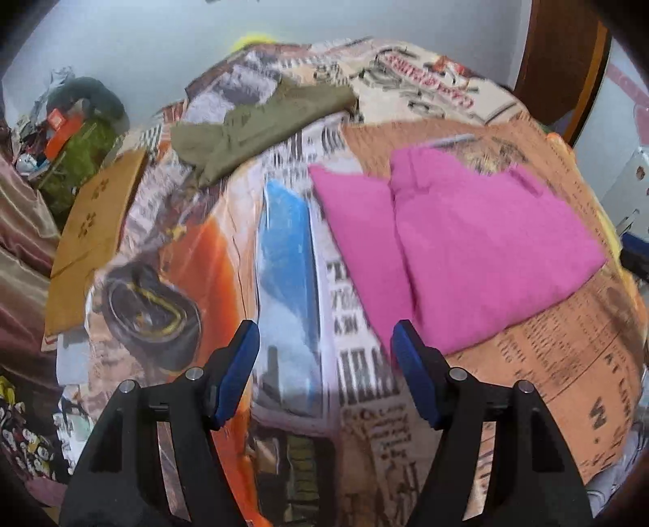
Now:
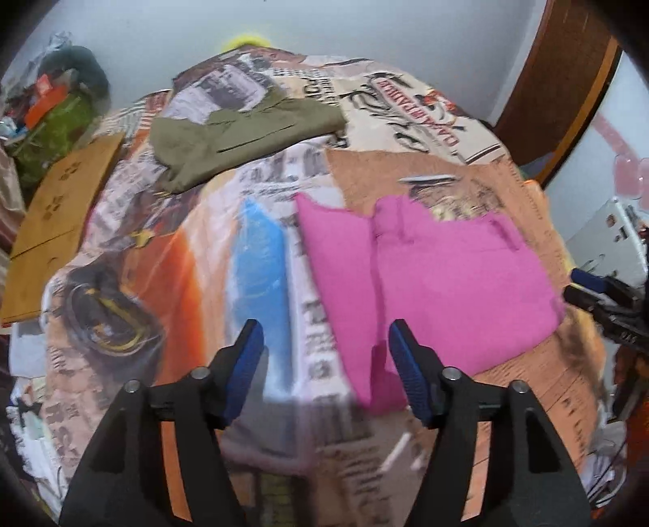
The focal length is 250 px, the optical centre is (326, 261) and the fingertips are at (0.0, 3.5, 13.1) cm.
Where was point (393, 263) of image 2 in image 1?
[411, 214]
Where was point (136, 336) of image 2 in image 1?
[175, 320]
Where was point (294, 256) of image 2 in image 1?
[315, 222]
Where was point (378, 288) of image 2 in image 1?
[397, 239]
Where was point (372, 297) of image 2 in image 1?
[393, 249]
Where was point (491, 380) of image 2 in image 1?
[526, 332]
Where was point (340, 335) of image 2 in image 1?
[363, 290]
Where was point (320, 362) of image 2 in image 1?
[344, 318]
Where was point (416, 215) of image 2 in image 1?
[430, 165]
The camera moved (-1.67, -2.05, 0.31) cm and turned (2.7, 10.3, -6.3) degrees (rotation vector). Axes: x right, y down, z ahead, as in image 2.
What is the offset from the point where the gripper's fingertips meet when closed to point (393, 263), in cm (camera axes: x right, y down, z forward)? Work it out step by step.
Same point in image 1: (411, 214)
Lens distortion: too large to triangulate
Depth ≈ 18.2 cm
Right of the camera = (x - centre x) * depth / focal length = (393 - 326) * 18.2 / 250 = 4.9 cm
Down from the camera = (y - centre y) * depth / focal length = (263 - 261) * 18.2 / 250 = 0.1 cm
From the fingertips = (right, down, depth) - fingertips = (4.9, 0.1, 18.2) - (0.0, 3.5, 13.1) = (4.9, -3.4, 5.1) cm
Between the fingers? no
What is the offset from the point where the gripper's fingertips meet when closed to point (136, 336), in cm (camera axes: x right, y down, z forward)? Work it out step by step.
Same point in image 1: (175, 320)
Lens distortion: too large to triangulate
Depth ≈ 18.3 cm
Right of the camera ≈ -18.4 cm
Down from the camera ≈ 7.3 cm
From the fingertips = (right, down, depth) - fingertips = (-18.4, 7.3, 18.3) - (0.0, 3.5, 13.1) = (-18.4, 3.8, 5.2) cm
Between the fingers? no
